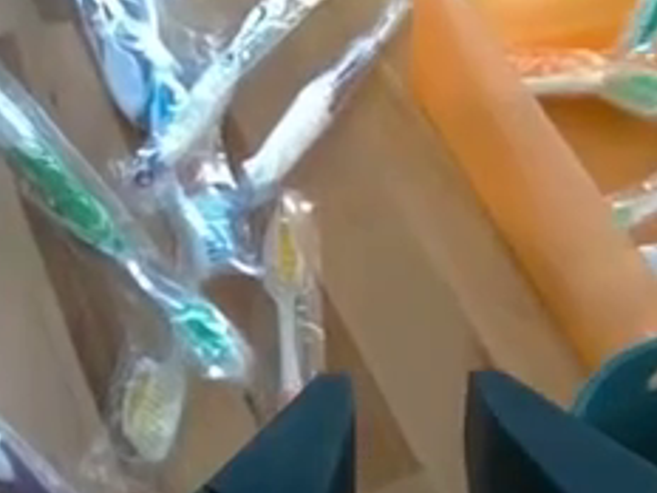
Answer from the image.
range to the spot at <111, 208> (centimeters)	32.5
range to the spot at <247, 378> (centimeters)	29.5
range to the spot at <327, 194> (centimeters)	35.0
range to the spot at <562, 293> (centimeters)	32.3
range to the spot at <43, 262> (centimeters)	31.4
